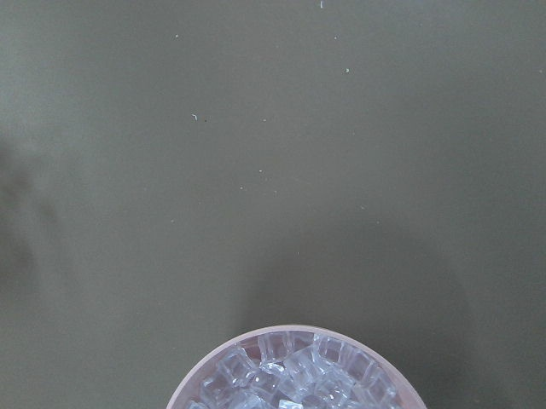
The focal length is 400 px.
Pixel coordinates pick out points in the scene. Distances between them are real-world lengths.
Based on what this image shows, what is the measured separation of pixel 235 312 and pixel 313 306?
73 millimetres

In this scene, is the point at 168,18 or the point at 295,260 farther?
the point at 168,18

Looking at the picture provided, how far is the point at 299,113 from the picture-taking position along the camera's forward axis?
38.0cm

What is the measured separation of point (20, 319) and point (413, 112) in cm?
43.1

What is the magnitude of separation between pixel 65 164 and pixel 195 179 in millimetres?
135

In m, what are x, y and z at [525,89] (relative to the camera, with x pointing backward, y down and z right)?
(-0.362, -0.107, 0.231)

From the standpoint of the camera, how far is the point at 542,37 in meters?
0.364

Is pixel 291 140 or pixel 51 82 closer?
pixel 291 140

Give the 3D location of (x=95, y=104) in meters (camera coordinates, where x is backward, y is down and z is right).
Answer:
(-0.399, -0.103, -0.179)

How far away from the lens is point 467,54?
36.9 centimetres

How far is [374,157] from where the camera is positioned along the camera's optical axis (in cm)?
37.1

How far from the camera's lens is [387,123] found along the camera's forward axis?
37.1 cm

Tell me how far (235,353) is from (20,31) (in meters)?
0.394

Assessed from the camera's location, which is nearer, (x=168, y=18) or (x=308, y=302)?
(x=308, y=302)

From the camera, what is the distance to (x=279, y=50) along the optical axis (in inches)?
15.19

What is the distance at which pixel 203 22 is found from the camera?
39.5 cm

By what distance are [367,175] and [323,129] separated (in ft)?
0.196

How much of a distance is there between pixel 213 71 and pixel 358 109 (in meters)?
0.146

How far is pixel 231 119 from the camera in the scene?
38.5cm

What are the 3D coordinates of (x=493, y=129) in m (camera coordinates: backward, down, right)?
(-0.362, -0.071, 0.201)

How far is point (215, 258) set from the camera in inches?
14.85
